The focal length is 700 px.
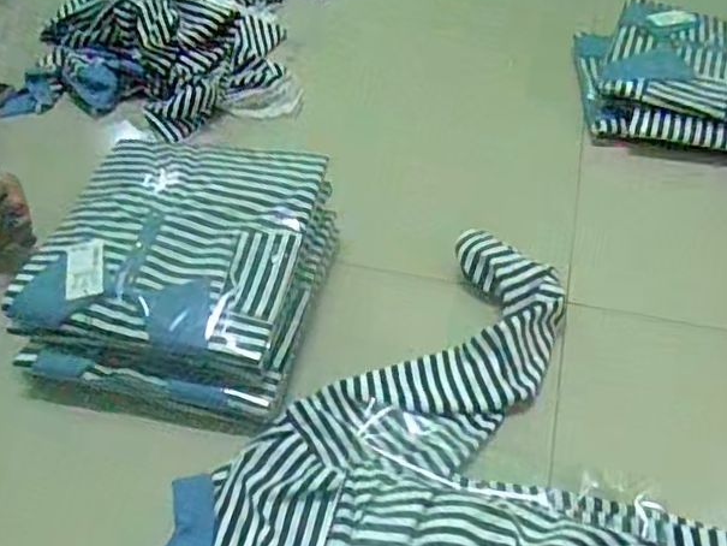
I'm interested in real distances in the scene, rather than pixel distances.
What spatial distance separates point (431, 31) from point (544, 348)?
69.7cm

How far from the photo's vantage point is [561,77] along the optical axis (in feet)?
3.597

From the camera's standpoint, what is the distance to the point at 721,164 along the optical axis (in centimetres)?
92.0

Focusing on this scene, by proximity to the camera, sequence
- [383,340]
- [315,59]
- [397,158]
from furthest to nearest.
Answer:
[315,59], [397,158], [383,340]

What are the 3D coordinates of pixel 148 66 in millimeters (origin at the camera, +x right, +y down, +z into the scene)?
(-320, -306, 1034)

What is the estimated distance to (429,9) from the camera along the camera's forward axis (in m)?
1.248

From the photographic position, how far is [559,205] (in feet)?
2.944

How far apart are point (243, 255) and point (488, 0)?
0.797 meters

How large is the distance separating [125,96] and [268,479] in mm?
672

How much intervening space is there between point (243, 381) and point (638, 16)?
0.807 m

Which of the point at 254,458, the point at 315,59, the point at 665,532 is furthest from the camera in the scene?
the point at 315,59

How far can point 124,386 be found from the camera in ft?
2.236

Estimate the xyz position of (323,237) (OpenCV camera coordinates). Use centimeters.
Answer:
(-4.5, -4.0, 79.2)

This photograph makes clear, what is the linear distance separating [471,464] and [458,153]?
0.524 meters

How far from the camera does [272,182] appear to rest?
76.1 cm

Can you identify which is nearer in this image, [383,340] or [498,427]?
[498,427]

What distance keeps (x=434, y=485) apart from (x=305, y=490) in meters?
0.116

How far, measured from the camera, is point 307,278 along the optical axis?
0.746 m

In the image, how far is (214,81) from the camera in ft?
3.363

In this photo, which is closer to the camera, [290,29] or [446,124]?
[446,124]

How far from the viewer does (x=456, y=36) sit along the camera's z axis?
119.0cm

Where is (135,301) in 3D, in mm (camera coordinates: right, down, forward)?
(-225, 28, 680)

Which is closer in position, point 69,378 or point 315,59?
point 69,378
